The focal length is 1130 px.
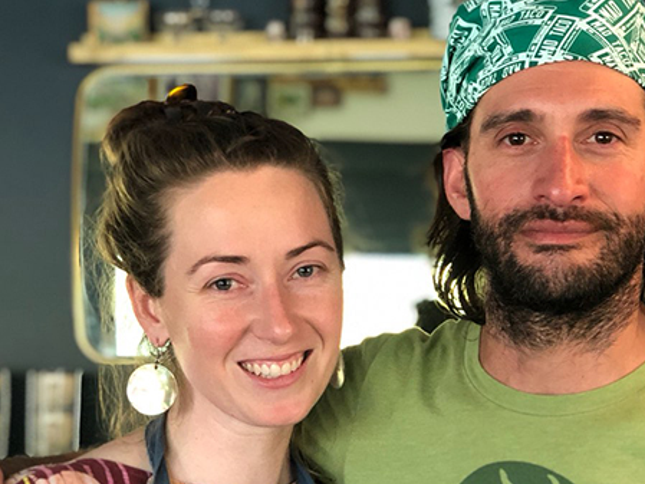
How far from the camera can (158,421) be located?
178 cm

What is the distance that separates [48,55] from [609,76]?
349cm

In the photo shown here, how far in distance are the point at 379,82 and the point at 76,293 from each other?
1.51 metres

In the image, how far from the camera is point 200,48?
179 inches

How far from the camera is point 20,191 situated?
15.7ft

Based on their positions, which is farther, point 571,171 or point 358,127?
point 358,127

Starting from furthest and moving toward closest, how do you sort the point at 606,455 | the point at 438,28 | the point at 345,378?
the point at 438,28
the point at 345,378
the point at 606,455

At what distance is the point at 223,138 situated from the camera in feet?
5.64

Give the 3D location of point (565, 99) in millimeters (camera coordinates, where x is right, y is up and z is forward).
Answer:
(358, 210, 1664)

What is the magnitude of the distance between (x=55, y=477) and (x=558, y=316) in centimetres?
77

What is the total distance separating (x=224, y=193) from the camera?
1.66 m

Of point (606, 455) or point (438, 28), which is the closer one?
point (606, 455)

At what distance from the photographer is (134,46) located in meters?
4.55

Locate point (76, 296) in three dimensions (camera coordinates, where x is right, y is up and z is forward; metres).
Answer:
(-1.01, -0.22, 4.66)

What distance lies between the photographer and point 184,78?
463cm

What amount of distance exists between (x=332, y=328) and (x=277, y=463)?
9.3 inches

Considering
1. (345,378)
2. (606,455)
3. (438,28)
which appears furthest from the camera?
(438,28)

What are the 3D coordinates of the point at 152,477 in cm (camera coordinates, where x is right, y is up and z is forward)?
(-25, -35, 168)

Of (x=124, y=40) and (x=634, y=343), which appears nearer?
(x=634, y=343)

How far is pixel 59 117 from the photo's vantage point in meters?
4.75

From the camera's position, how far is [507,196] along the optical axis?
1.68 meters

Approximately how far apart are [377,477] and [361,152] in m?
2.95

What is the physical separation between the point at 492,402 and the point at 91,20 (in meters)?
3.40
